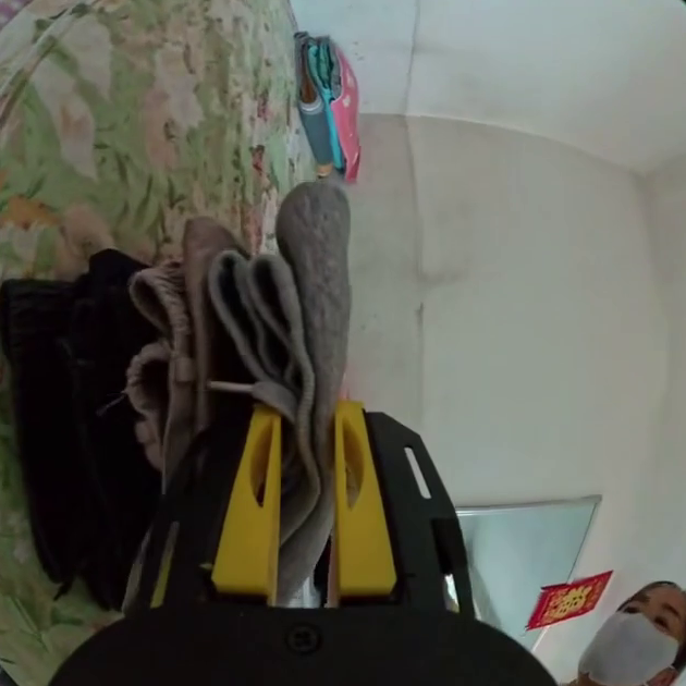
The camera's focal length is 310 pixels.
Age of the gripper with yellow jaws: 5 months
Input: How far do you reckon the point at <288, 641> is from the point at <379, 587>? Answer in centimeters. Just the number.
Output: 2.5
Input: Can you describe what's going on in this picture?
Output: A black gripper with yellow jaws is closed around some gray folded fabric, next to more folded cloth in brown and black on a flowery surface. The view is turned sideways, with pale walls behind and a person in a face mask at the lower right.
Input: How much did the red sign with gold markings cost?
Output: The photo doesn't show what the red sign cost, so I can't tell.
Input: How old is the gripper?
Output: 5 months old
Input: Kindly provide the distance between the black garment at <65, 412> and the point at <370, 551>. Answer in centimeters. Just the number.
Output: 14.9
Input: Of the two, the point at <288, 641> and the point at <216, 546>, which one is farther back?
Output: point at <216, 546>
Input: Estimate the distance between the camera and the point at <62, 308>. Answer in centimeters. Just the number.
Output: 11.4
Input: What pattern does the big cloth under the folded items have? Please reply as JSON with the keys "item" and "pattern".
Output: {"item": "cloth under the folded items", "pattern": "floral"}
